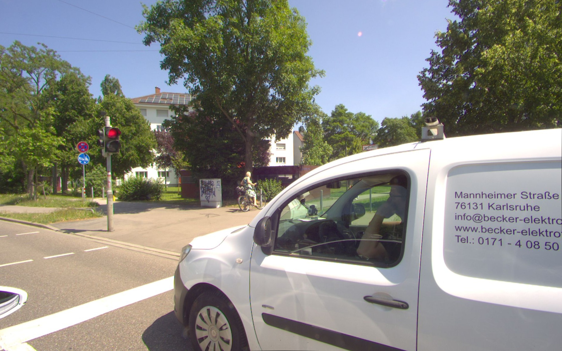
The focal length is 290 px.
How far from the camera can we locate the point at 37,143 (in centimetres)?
1788

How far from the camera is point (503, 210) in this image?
4.52 feet

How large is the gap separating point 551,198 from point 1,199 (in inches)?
1107

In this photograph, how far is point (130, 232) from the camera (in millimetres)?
8313

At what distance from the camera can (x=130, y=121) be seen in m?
29.5

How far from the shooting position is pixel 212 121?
17.2 metres

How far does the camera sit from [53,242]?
24.0 feet

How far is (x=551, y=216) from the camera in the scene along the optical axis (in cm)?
129

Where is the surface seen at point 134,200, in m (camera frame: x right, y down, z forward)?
(-9.77, 1.26, 19.17)

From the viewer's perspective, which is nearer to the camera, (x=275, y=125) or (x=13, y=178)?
(x=275, y=125)

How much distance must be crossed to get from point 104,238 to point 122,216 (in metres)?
3.93

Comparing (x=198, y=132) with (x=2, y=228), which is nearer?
(x=2, y=228)

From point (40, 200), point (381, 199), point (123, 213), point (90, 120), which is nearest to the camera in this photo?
point (381, 199)

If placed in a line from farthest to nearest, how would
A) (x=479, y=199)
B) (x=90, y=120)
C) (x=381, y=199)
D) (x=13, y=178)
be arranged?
(x=13, y=178)
(x=90, y=120)
(x=381, y=199)
(x=479, y=199)

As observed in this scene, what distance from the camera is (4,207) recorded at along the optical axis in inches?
615

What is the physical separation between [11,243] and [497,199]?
9750 mm

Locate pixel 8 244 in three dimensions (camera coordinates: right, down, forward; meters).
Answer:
(-6.61, 1.49, 6.96)

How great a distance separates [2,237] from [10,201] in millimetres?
14830

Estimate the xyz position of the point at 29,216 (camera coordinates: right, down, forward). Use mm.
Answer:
(-10127, 1372, 11565)

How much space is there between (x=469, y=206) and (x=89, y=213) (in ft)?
42.8

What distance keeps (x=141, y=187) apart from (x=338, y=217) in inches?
769

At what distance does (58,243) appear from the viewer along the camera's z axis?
23.5 feet

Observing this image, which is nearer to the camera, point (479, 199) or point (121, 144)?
point (479, 199)
